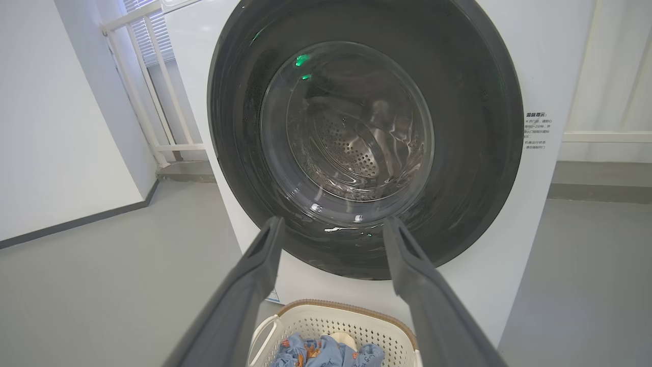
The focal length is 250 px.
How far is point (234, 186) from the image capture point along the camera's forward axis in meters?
0.462

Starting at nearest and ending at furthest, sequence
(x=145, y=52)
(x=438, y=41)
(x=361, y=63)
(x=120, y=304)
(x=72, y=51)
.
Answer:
(x=438, y=41)
(x=361, y=63)
(x=120, y=304)
(x=72, y=51)
(x=145, y=52)

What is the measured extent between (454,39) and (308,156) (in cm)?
27.8

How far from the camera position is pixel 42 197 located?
114.9 cm

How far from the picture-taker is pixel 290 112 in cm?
41.6

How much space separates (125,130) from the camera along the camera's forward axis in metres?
1.298

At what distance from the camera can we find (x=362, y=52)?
12.05 inches

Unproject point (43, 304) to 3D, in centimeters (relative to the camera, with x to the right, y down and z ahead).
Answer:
(-88.0, 38.8, 74.0)

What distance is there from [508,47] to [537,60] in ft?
0.108

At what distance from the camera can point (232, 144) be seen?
432 millimetres

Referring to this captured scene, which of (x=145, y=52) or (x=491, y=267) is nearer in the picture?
(x=491, y=267)

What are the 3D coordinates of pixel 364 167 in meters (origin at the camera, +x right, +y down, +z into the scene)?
(0.071, -0.023, 0.426)

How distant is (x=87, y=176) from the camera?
1.199 m

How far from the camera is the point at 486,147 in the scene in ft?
0.889

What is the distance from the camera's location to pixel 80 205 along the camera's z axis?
4.025 feet

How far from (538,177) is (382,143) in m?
0.204

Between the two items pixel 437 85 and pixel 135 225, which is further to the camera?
pixel 135 225

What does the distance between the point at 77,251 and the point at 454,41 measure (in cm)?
144.5

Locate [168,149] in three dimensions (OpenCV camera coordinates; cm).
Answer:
(-94.6, -19.8, 153.6)

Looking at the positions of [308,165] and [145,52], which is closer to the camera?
[308,165]

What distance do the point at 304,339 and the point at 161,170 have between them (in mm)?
1540

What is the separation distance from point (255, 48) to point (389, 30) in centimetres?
17.9

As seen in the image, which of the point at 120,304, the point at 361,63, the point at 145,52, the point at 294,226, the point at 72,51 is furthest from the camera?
the point at 145,52
